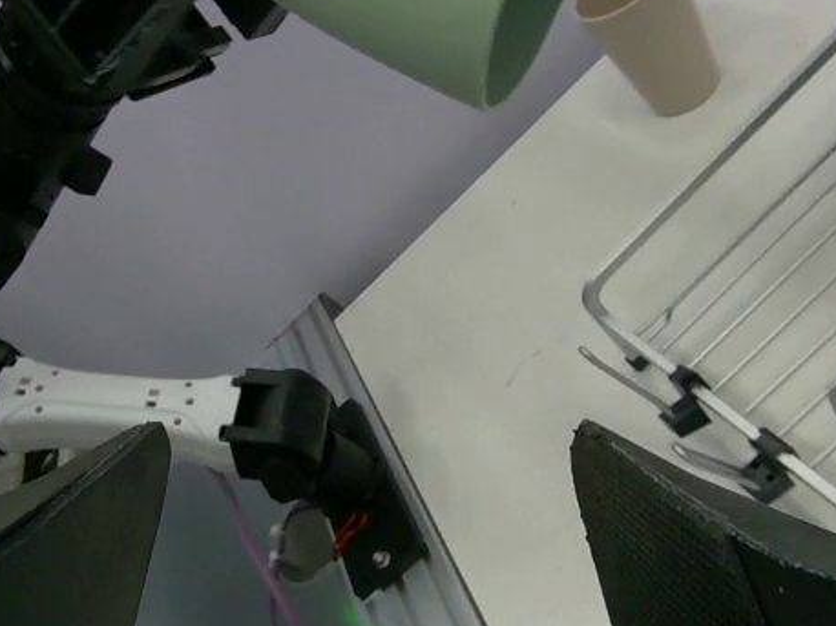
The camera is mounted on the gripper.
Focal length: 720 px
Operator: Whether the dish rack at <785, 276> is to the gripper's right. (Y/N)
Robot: Y.
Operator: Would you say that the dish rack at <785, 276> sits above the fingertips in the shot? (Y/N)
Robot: Y.
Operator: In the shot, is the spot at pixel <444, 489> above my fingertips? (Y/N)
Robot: N.
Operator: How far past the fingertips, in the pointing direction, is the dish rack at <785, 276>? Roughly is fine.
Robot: 10 in.
